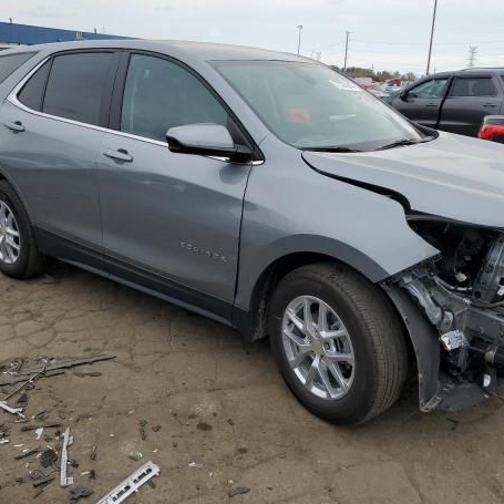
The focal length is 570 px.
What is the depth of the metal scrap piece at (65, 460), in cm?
251.0
